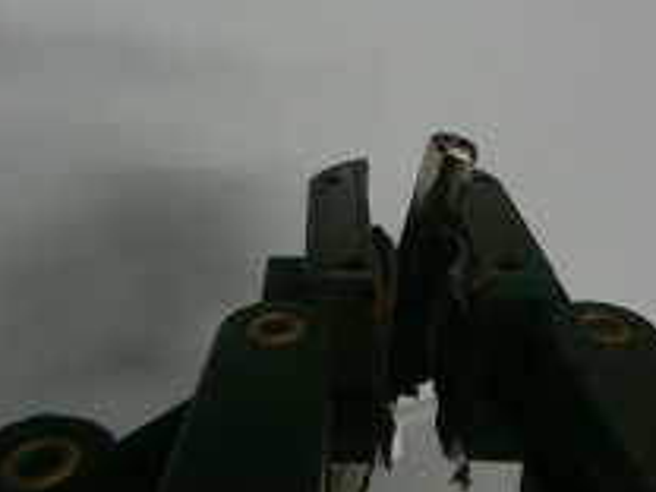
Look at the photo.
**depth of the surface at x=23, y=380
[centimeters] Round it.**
approx. 10 cm

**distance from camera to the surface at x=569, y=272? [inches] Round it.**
approx. 7 in

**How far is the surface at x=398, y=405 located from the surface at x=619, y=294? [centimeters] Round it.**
approx. 9 cm

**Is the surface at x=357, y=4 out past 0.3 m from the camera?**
nope

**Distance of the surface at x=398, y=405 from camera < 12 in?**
yep

